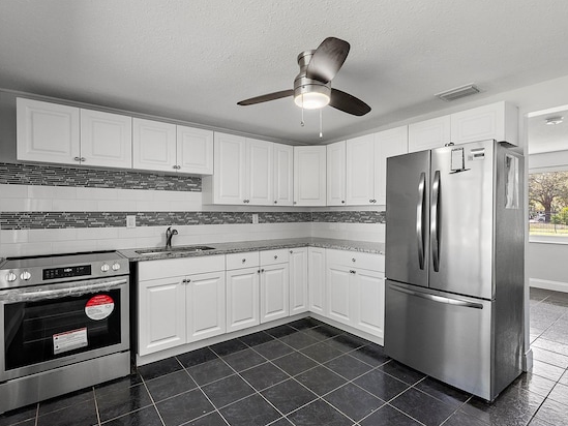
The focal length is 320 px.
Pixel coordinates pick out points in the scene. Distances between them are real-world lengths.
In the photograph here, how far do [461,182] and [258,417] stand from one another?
2150 mm

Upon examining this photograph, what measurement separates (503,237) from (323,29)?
6.16 feet

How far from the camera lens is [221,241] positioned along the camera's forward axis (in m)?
3.82

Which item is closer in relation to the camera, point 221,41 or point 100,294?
point 221,41

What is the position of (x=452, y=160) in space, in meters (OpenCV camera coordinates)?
(1.26, -0.39, 2.38)

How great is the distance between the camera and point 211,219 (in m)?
3.76

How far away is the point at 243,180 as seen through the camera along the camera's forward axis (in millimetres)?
3659

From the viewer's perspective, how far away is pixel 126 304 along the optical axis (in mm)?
2548

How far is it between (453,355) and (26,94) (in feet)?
13.3

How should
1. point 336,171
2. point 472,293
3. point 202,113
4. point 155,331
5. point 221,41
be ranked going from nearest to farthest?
point 221,41
point 472,293
point 155,331
point 202,113
point 336,171

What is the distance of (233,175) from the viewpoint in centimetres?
358

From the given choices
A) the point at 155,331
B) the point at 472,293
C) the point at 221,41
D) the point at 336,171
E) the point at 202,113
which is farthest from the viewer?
the point at 336,171

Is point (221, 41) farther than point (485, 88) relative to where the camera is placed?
No

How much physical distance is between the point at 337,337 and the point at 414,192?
1.68 m

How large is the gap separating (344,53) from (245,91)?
1.30 meters

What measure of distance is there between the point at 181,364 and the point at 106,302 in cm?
84

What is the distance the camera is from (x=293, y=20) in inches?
67.3

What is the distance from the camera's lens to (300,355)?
114 inches

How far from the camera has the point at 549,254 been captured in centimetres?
537

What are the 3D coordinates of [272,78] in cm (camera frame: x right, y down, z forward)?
(-9, -103, 243)

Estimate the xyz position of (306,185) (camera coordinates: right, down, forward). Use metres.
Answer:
(0.30, -0.35, 4.13)

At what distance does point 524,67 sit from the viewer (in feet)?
7.39

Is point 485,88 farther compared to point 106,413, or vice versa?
point 485,88
